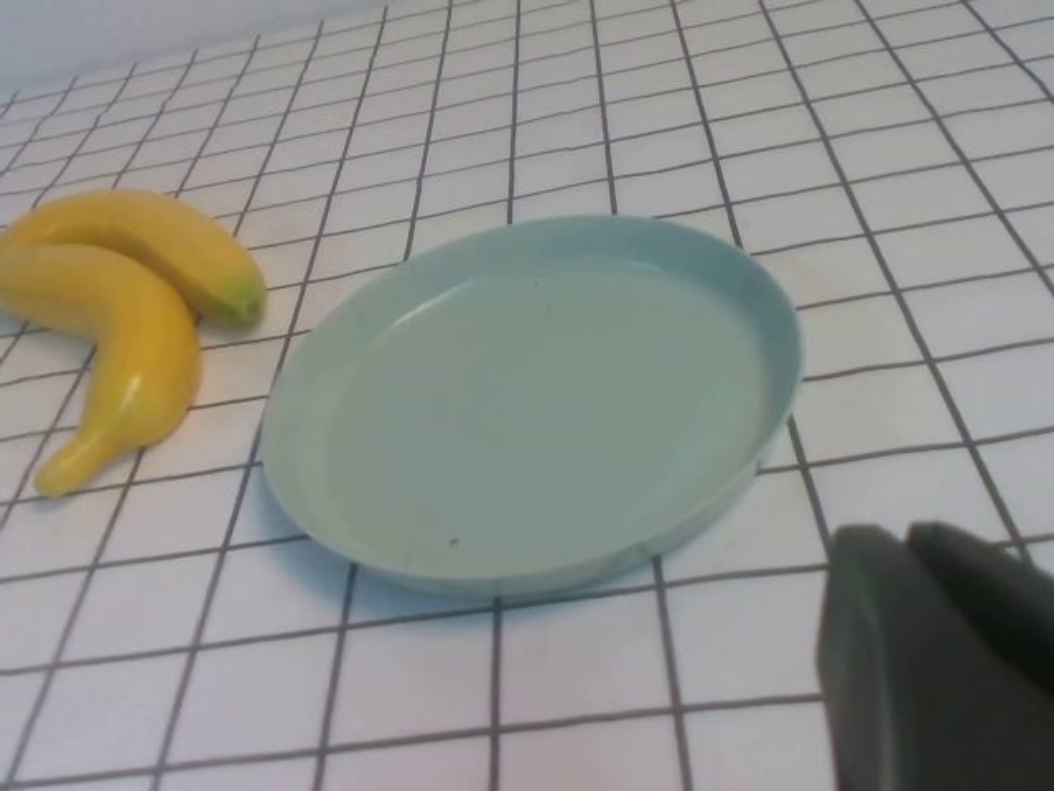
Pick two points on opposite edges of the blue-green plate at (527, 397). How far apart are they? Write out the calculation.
Physical span ≈ 17.9 cm
Opposite edges: (269, 481), (801, 334)
Apparent span = √((801 − 269)² + (481 − 334)²) = 552 px
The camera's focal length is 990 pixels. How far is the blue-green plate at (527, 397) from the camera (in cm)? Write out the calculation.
Depth = focal length × physical span ÷ apparent span = 990 × 17.9 ÷ 552 = 32.1 cm
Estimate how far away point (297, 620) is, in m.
0.298
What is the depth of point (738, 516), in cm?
28.9
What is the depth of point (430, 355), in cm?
37.7
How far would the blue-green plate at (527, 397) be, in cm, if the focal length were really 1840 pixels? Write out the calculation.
Depth = focal length × physical span ÷ apparent span = 1840 × 17.9 ÷ 552 = 59.7 cm
